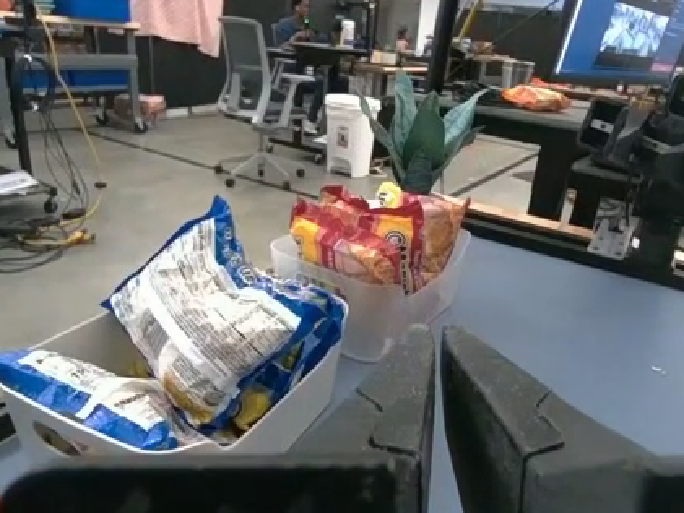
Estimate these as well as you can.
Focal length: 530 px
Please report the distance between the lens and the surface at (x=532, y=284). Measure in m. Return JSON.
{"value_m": 0.650}
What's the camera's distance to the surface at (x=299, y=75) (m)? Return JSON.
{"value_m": 3.702}
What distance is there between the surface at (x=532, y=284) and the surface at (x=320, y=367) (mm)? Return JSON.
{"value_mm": 381}
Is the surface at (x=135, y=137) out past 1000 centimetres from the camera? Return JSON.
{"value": false}
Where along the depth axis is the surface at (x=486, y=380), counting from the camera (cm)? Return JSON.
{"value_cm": 7.7}
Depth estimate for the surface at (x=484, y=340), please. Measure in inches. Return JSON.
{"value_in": 20.6}
